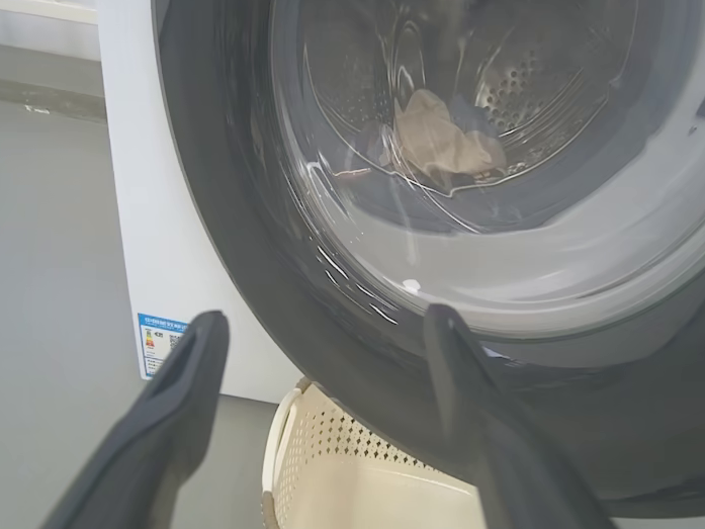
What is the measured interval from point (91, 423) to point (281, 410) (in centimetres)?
26.9

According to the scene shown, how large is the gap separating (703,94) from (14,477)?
2.389 ft

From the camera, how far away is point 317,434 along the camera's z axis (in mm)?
555

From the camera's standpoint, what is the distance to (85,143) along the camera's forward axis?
1054mm

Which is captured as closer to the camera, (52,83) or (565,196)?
(565,196)

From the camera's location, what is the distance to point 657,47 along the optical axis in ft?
1.146

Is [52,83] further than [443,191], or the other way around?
[52,83]

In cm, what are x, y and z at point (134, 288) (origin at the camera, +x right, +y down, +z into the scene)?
(-23.0, 2.6, 51.8)

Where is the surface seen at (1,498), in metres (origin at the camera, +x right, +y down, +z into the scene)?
(-0.355, 0.237, 0.495)

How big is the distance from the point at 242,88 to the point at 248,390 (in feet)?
1.241

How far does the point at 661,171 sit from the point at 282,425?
15.32 inches

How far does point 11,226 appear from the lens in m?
0.818

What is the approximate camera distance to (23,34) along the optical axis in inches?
44.99

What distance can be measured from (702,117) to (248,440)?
557mm

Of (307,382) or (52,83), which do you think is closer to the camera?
(307,382)

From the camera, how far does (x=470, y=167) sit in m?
0.478

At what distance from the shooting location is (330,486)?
1.865 ft

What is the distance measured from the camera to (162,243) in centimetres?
47.7

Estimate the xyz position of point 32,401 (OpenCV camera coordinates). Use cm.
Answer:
(-38.1, 16.4, 58.6)

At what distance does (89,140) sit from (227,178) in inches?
33.76

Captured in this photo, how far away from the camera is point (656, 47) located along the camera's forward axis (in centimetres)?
34.9
